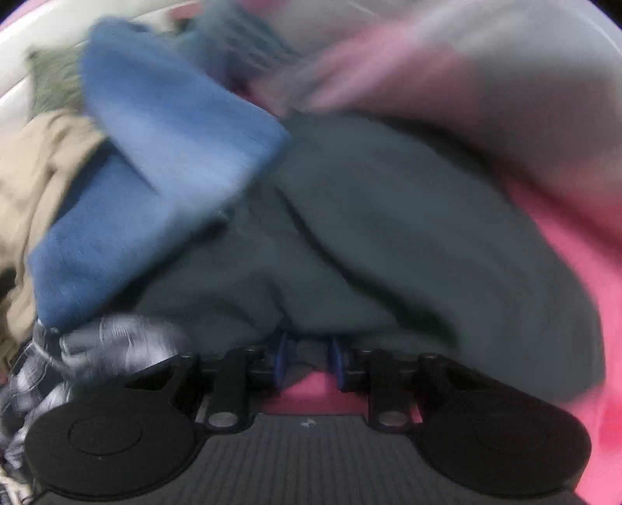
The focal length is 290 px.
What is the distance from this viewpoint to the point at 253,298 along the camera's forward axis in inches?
5.35

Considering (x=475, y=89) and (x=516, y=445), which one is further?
(x=475, y=89)

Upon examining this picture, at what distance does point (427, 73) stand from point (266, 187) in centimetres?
12.9

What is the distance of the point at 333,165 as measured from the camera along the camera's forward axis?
17.3cm

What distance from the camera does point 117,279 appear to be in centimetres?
13.1

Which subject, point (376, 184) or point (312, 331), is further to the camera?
point (376, 184)

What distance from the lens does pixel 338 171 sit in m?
0.170

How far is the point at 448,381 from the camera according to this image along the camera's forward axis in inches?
2.74

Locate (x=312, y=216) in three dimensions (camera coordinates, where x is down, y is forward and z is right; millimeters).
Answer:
(-27, 155, 2)

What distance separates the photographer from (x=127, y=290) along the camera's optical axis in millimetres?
133

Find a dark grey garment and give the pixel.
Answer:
(388,232)

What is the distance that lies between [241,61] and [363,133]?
173 millimetres

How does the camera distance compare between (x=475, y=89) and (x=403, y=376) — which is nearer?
(x=403, y=376)

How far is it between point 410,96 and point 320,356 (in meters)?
0.174

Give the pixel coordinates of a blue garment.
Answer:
(155,175)

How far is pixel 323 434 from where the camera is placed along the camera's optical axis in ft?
0.184

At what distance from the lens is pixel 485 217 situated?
0.148m

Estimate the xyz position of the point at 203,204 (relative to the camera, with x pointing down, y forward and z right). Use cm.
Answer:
(-3.6, 15.6, -6.0)

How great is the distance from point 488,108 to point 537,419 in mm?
178

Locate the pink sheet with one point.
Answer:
(599, 275)

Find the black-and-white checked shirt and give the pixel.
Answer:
(97,345)
